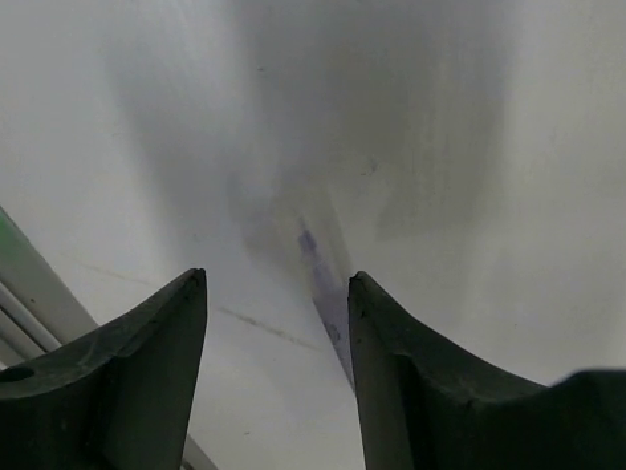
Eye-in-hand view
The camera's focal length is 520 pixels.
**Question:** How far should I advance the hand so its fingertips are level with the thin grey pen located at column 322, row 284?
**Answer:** ~0.015 m

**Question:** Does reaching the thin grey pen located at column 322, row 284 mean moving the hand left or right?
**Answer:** right

